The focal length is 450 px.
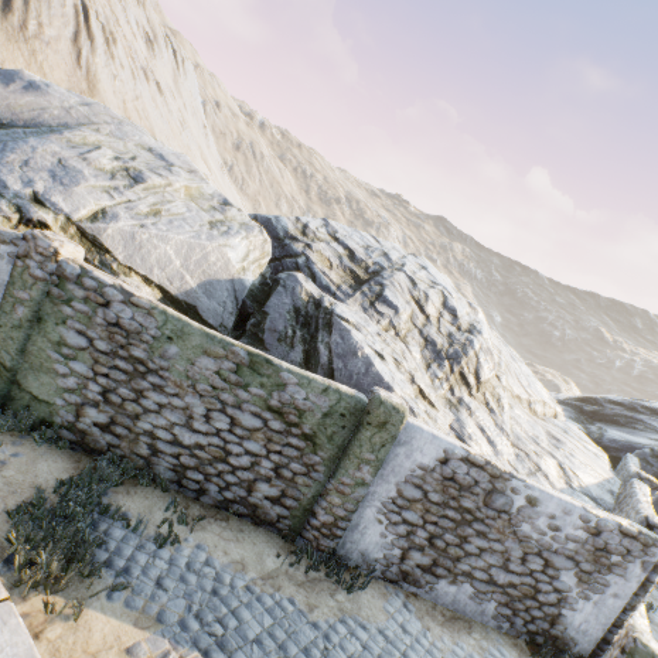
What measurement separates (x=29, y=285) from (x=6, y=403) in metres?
2.17

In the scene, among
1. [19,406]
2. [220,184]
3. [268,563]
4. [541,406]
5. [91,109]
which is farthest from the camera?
[220,184]

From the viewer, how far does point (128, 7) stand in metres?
45.8

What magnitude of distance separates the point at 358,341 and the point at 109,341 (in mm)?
5199

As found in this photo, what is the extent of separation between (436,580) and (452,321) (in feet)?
35.5

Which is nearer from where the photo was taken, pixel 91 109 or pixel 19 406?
pixel 19 406

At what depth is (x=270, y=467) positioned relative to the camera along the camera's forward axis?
8031mm

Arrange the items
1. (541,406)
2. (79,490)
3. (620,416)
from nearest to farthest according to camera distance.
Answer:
(79,490) < (541,406) < (620,416)

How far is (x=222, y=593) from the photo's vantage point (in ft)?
21.1

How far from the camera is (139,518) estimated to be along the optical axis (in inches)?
270

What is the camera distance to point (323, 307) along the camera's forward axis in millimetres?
11028

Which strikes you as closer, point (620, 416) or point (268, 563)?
point (268, 563)

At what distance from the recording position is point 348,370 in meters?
10.0

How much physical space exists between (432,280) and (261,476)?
555 inches

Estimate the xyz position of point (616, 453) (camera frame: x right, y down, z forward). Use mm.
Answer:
(12767, 5561, 19675)

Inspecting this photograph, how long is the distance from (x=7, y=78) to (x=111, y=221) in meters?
7.14

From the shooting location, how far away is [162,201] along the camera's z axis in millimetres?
10875

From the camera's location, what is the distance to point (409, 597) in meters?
8.22

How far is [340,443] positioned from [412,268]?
13634 mm

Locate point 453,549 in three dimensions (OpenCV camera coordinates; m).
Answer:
(2.33, 4.13, 8.23)

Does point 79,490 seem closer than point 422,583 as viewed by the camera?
Yes

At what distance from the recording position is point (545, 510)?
8082mm

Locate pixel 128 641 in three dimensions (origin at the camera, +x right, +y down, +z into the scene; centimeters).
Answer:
(-235, 367, 518)
